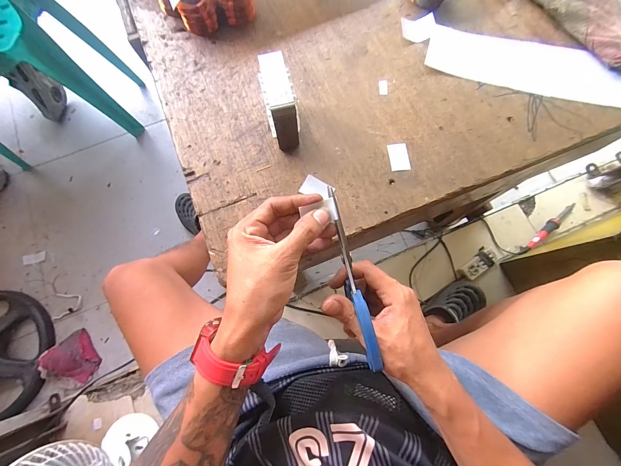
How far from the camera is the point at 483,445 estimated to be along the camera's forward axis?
259mm

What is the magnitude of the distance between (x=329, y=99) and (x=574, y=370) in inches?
16.38

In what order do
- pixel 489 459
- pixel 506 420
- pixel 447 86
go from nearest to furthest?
pixel 489 459
pixel 506 420
pixel 447 86

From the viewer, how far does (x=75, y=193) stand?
101.0 cm

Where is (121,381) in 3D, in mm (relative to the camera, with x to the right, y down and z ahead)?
(-517, 408, 769)

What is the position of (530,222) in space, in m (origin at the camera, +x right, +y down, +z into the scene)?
(0.645, -0.032, 0.820)

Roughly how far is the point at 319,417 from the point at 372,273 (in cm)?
16.7

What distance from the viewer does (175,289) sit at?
482mm

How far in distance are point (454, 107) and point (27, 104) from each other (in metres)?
1.52

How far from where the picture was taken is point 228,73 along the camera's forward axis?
376 mm

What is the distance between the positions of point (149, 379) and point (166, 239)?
0.69m

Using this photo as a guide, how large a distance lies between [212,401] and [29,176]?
4.207 ft

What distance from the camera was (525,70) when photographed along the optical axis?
0.37 metres

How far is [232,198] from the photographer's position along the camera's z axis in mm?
336

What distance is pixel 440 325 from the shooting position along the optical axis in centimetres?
60.3

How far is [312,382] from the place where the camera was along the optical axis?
36.5 cm

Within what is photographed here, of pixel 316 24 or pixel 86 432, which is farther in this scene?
pixel 86 432

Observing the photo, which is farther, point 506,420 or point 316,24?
point 316,24

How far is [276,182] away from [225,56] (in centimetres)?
20.1

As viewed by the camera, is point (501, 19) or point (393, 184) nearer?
point (393, 184)

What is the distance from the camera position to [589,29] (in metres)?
0.36

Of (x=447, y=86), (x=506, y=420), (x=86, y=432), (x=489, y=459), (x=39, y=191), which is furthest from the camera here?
(x=39, y=191)

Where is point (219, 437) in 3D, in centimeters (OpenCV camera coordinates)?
(-8.0, 18.0, 24.7)
